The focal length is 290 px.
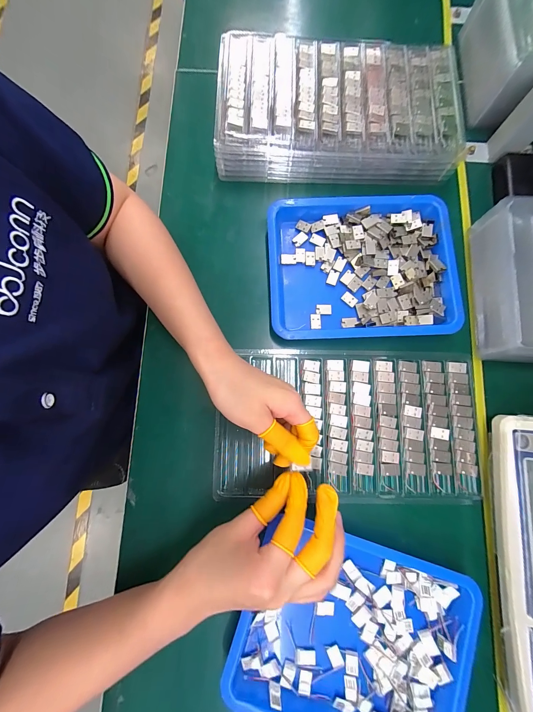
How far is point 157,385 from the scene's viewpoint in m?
0.331

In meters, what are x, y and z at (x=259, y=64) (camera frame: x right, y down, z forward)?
(-0.009, -0.381, 0.374)

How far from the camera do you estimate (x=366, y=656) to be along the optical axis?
28.1 cm

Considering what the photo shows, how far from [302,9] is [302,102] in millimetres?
428

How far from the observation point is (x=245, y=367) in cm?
26.0

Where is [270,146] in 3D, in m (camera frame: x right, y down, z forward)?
(0.005, -0.246, 0.336)

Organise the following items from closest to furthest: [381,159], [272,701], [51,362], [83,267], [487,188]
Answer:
[51,362]
[83,267]
[272,701]
[381,159]
[487,188]

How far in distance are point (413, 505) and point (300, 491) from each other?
0.515 feet

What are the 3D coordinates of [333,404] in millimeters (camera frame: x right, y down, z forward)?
(76, 55, 322)

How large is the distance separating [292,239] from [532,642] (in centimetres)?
46.6

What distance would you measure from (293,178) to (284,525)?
0.393 meters

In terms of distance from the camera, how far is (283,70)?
0.353 m

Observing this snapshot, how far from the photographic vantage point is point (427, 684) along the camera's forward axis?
0.274 metres

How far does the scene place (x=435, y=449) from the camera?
1.033ft

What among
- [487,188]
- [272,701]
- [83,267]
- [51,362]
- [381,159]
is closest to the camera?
[51,362]

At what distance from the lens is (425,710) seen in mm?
272

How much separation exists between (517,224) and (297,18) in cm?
63.4

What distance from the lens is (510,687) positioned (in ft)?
0.875

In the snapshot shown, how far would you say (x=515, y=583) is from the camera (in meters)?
0.272

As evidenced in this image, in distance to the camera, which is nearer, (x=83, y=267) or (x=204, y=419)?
(x=83, y=267)

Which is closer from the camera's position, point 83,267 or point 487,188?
point 83,267

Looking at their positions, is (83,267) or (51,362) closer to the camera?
(51,362)

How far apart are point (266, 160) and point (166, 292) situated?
218 millimetres
